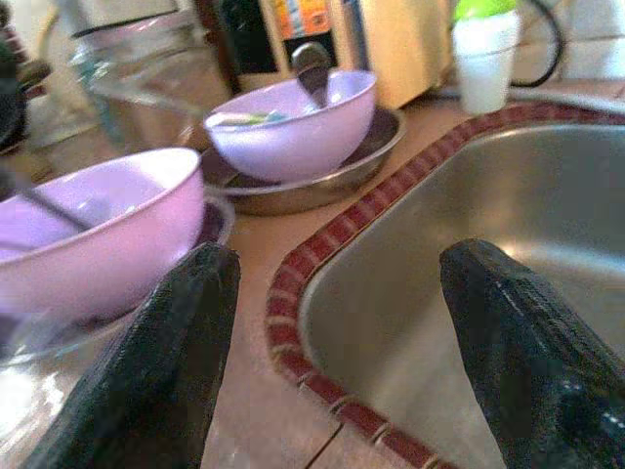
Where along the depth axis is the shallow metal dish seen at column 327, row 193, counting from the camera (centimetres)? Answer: ~28.0 centimetres
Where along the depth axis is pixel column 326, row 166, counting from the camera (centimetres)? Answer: ~30.2 centimetres
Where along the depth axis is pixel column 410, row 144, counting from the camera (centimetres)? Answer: ~35.1 centimetres
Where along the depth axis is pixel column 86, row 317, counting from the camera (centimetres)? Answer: ~19.5 centimetres
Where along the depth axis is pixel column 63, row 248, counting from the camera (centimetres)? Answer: ~16.6 centimetres
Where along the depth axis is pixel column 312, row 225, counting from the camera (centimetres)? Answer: ~27.7 centimetres
